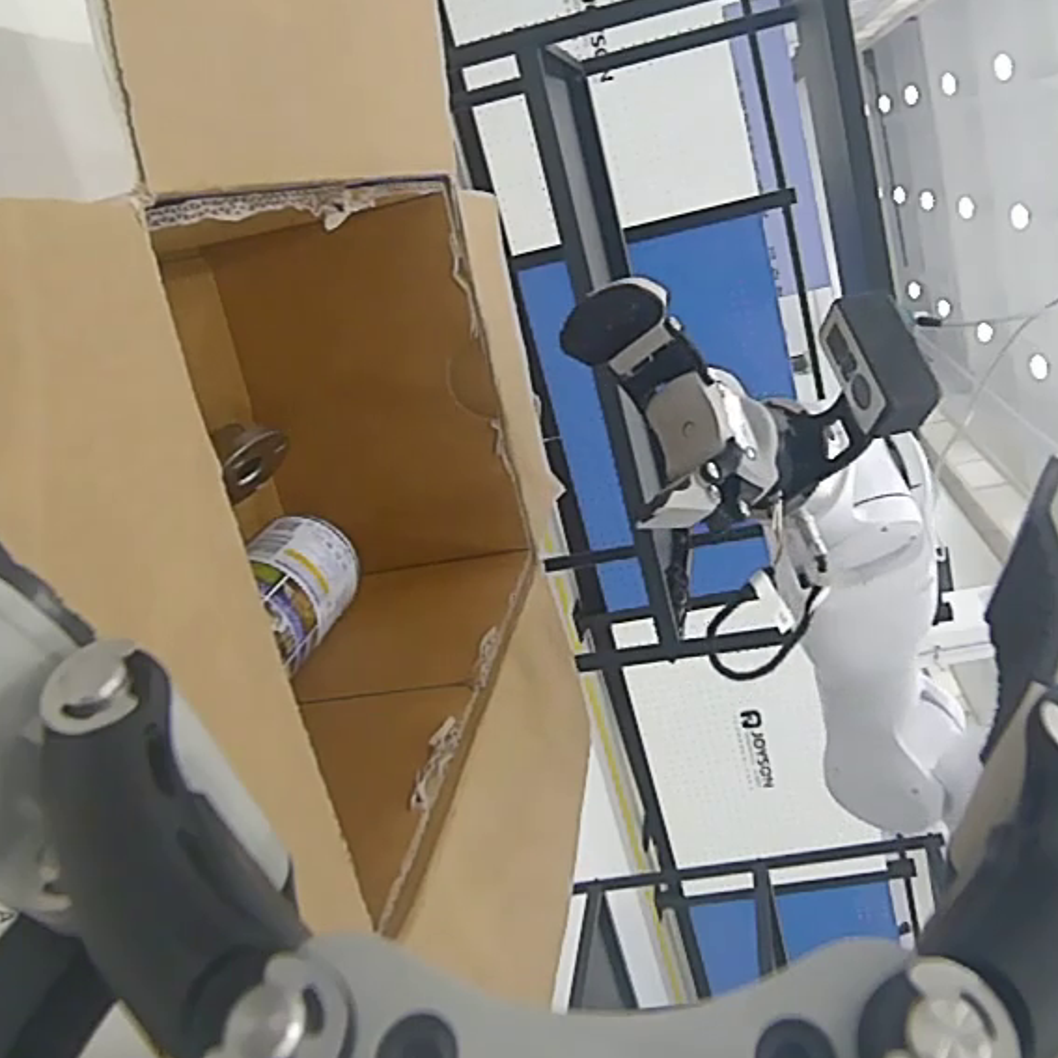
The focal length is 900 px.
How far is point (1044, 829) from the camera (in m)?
0.071
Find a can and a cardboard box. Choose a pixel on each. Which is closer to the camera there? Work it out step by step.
Can: pixel (303, 568), depth: about 44.6 cm
Cardboard box: pixel (295, 267), depth: about 51.8 cm
Compare the depths: 44.6 < 51.8
Closer to the camera: can
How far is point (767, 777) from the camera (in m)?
3.263
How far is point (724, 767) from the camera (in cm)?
327.2
